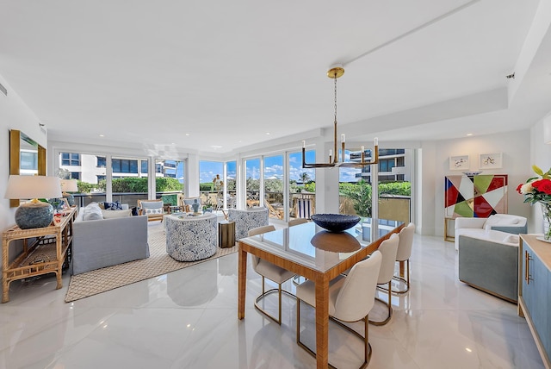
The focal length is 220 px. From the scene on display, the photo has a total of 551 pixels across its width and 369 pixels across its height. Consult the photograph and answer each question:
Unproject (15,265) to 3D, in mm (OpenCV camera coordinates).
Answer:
(-3050, 956, 2537)

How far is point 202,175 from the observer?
8.59 m

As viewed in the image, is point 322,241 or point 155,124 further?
point 155,124

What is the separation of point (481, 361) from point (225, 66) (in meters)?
3.29

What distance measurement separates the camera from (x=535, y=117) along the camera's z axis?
10.3ft

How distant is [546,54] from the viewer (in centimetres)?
160

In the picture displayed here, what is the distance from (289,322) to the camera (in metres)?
2.00

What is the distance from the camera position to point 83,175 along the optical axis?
5.97 m

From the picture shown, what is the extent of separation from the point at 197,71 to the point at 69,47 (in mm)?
1084

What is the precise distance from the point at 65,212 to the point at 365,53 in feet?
16.6

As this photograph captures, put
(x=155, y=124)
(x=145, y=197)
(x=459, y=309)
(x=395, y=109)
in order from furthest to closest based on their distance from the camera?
(x=145, y=197), (x=155, y=124), (x=395, y=109), (x=459, y=309)

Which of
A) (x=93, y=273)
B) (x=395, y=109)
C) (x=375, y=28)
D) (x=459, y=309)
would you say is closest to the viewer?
(x=375, y=28)

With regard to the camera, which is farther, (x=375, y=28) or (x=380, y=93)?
(x=380, y=93)

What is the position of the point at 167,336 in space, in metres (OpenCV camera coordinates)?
(-0.90, 1.27, 1.80)

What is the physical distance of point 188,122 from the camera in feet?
14.5

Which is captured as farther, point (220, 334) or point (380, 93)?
point (380, 93)

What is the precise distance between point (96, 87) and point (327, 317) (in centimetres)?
363

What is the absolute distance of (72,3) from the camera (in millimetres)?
1451

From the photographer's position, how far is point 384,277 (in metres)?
1.92

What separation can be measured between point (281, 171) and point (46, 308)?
17.1ft

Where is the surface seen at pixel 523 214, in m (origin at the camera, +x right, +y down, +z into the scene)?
(4.45, 0.53, 3.87)

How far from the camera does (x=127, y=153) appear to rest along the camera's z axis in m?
6.45

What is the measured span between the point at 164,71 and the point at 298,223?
2.46 metres
